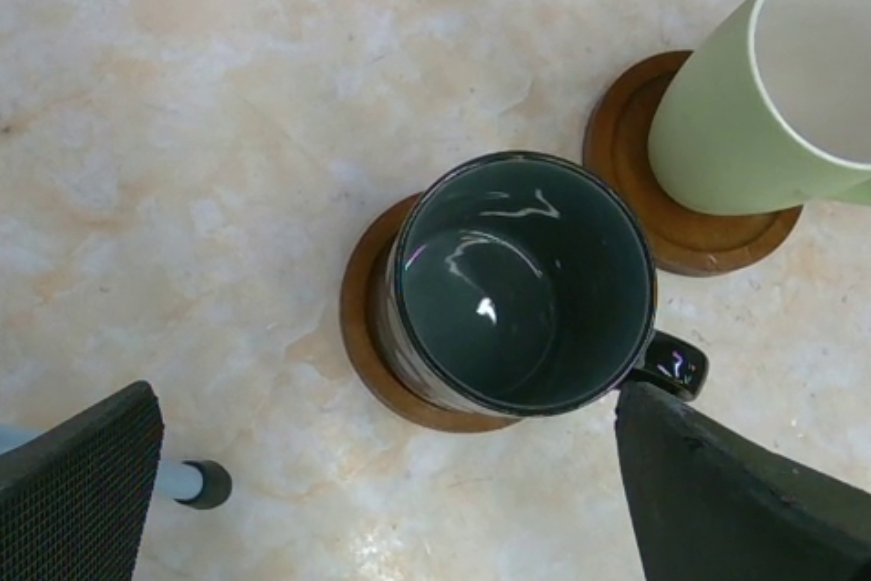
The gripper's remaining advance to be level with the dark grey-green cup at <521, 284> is 15.0 centimeters.
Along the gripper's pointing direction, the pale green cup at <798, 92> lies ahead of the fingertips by 20.2 centimeters.
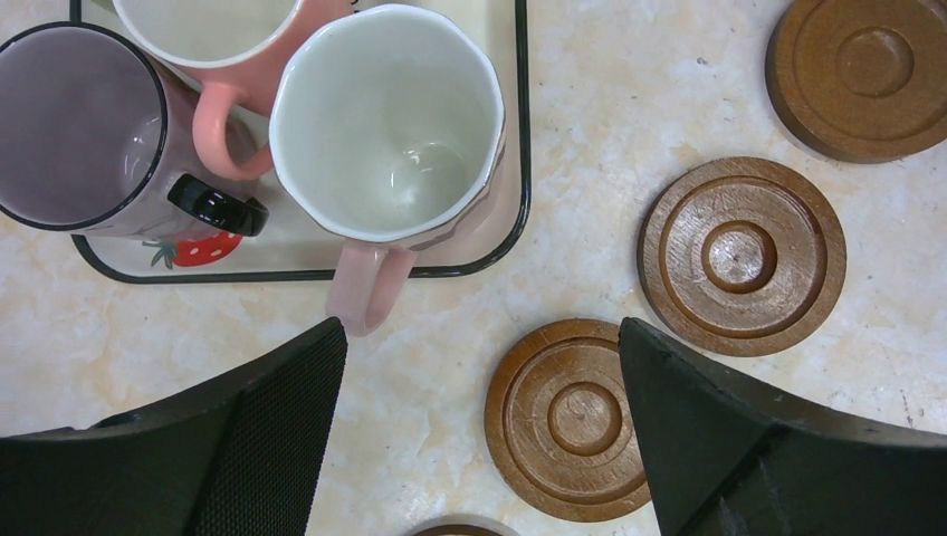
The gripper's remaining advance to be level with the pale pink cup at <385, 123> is 12.3 centimeters.
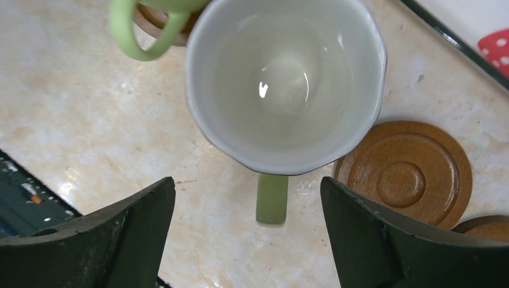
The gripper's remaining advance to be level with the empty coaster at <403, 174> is 4.2 centimeters.
